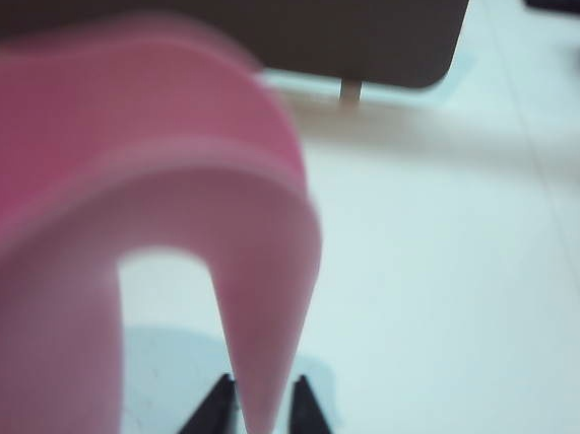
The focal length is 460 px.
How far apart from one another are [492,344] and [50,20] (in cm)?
56.7

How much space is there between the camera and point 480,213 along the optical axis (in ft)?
1.348

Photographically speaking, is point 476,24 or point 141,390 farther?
point 476,24

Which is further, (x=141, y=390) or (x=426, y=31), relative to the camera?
(x=426, y=31)

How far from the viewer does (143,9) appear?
1.704ft

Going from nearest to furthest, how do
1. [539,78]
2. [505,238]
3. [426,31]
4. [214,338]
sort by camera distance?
[214,338] → [505,238] → [426,31] → [539,78]

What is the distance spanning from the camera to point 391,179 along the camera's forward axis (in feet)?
1.448

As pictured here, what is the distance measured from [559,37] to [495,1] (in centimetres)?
16.5

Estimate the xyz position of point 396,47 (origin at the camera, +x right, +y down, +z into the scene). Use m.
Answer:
(0.117, -0.187, 0.504)

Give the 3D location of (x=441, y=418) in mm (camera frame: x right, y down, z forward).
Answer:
(91, 121, 276)

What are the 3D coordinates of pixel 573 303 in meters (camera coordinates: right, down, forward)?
(0.213, 0.065, 0.340)

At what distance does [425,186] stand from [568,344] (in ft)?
0.594

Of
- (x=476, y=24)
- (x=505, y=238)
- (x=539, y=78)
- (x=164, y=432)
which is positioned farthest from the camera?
(x=476, y=24)

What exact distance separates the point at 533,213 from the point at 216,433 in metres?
0.409

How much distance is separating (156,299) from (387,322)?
0.538 feet

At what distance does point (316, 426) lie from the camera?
8.1cm

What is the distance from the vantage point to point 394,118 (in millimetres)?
526

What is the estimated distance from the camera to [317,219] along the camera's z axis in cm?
39.4

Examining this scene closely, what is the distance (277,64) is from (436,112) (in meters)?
0.195

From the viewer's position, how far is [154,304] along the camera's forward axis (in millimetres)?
331

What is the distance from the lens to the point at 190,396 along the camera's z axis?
0.283 m

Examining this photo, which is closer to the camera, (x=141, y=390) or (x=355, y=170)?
(x=141, y=390)

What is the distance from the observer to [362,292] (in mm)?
342
